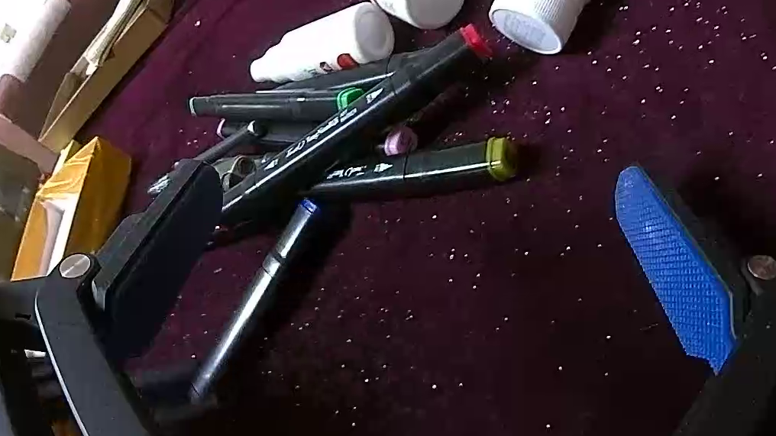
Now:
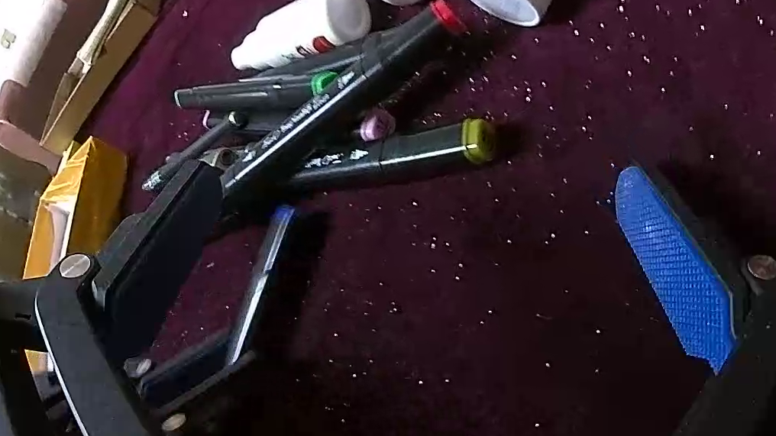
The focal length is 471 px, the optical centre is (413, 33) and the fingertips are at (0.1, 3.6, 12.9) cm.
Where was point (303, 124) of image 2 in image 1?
[327, 136]
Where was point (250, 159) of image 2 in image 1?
[271, 168]
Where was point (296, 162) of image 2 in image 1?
[319, 172]
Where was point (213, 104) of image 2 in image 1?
[230, 113]
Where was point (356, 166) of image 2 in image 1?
[380, 178]
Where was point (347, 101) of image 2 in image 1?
[374, 117]
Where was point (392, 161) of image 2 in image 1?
[417, 175]
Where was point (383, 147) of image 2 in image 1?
[408, 162]
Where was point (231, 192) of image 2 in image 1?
[249, 199]
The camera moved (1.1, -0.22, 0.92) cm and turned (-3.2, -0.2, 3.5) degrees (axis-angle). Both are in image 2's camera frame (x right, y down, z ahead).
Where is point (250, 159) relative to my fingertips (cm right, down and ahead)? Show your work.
Same point in image 1: (271, 168)
Lens distortion: too large to triangulate
Estimated depth ≈ 17.8 cm
Right of the camera ≈ -6.6 cm
Down from the camera ≈ 5.1 cm
Offset = (right, down, depth) - fingertips = (-6.6, 5.1, 17.8) - (0.1, 3.6, 12.9) = (-6.7, 1.5, 4.9) cm
If I closed now, would that point be between the fingertips? no
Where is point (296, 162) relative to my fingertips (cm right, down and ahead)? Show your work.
Same point in image 1: (319, 172)
Lens distortion: small
With the camera's turn undone = (319, 172) rotated by (3.2, 0.2, -3.5) degrees = (330, 149)
Disparity in x = 330 - 296 = 34 px
Pixels from centre = 330 - 413 = -83 px
Depth = (focal length × move right - pixels from centre × move ahead) / disparity = (471 × 1.1 - (-83) × 0.92) / 34 = (518.1 - (-76.36)) / 34 = 594.46 / 34 = 17.5 cm
Right of the camera ≈ -4.5 cm
Down from the camera ≈ 5.0 cm
Offset = (right, down, depth) - fingertips = (-4.5, 5.0, 17.5) - (0.1, 3.6, 12.9) = (-4.6, 1.4, 4.6) cm
If I closed now, would that point be between the fingertips? no
